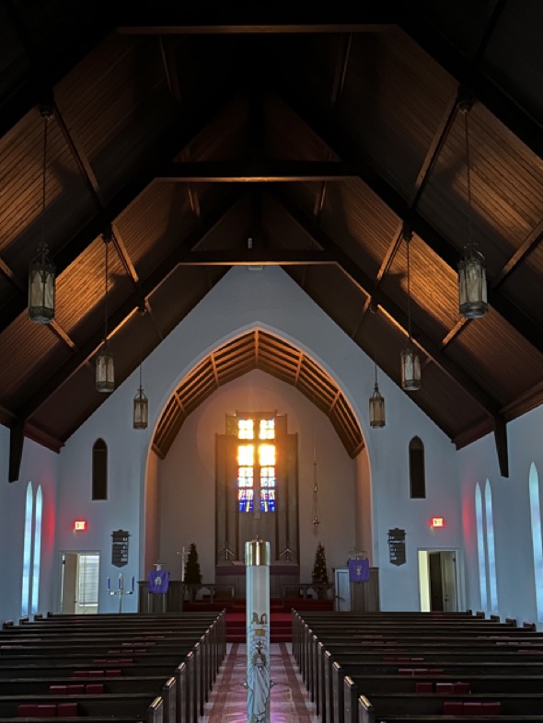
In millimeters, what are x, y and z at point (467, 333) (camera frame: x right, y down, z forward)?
(2698, -372, 11409)

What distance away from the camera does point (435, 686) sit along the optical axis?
5.05 meters

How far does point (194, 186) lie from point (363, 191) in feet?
8.56

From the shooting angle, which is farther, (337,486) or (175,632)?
(337,486)

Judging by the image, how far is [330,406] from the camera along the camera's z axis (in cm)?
1850

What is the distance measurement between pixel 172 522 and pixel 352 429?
5.25 m

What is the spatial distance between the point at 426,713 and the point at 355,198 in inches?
303

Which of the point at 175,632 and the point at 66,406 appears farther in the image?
the point at 66,406

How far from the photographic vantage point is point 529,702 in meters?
4.51

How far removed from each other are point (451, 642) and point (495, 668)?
5.15 ft

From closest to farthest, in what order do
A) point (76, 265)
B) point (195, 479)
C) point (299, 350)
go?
point (76, 265), point (299, 350), point (195, 479)

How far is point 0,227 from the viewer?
8.46 m

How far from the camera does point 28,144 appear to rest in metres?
7.85

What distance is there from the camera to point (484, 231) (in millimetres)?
9061

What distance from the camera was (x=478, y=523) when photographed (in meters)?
14.2

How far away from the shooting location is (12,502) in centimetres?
1233

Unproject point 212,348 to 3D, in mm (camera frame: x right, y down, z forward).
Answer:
(-1149, -244, 15936)

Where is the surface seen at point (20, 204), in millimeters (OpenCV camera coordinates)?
(-2549, -1581, 8482)

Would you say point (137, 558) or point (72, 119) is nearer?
point (72, 119)

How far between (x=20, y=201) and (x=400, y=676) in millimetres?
5948

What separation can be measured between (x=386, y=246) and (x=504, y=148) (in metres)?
3.66

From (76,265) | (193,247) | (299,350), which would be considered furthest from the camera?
(299,350)

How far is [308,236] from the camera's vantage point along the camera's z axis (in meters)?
14.3
